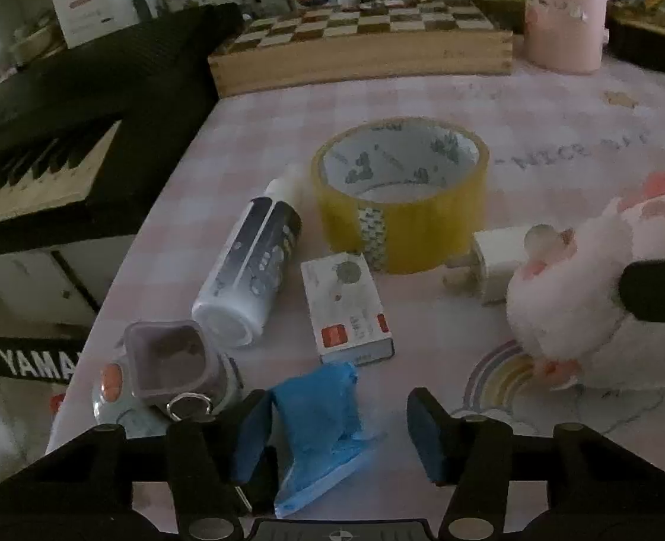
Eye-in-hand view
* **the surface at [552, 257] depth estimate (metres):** 0.142
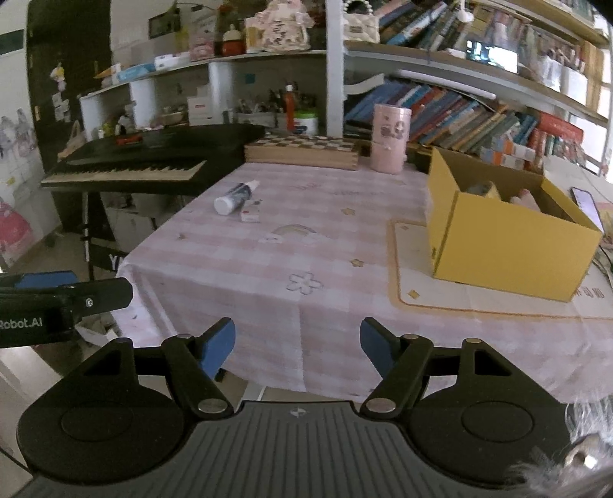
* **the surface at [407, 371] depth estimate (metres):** 0.070
